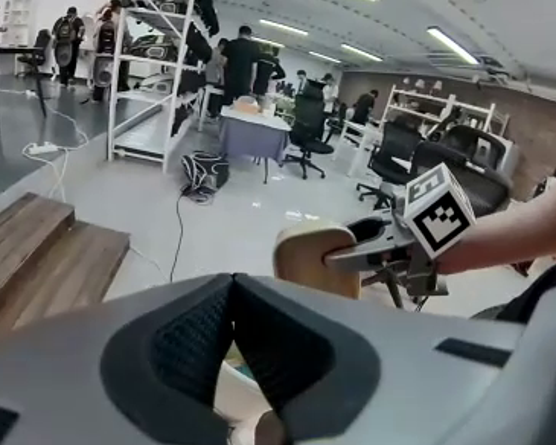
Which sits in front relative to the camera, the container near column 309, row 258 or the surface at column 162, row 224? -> The container near column 309, row 258.
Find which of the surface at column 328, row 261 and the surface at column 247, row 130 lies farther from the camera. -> The surface at column 247, row 130.
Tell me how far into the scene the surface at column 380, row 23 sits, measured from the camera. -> Around 3.21 metres.
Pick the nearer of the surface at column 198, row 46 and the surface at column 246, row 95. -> The surface at column 198, row 46.
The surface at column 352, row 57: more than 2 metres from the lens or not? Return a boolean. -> True
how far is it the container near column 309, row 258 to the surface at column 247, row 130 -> Around 1.94 metres.
